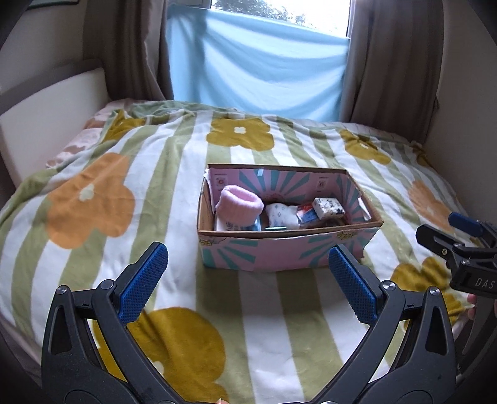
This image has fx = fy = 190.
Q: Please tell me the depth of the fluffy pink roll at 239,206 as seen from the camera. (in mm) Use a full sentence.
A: Looking through the camera, the fluffy pink roll at 239,206 is about 316 millimeters away.
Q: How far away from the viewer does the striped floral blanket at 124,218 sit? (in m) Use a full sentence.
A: The distance between the lens and the striped floral blanket at 124,218 is 0.347 meters.
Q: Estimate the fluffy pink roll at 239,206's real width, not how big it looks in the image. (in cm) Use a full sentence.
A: The fluffy pink roll at 239,206 has a width of 7.3 centimeters.
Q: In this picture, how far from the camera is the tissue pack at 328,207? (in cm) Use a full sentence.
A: The tissue pack at 328,207 lies at roughly 37.0 centimeters from the camera.
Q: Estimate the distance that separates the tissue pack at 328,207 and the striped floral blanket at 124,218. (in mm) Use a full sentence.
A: The distance of the tissue pack at 328,207 from the striped floral blanket at 124,218 is about 433 millimeters.
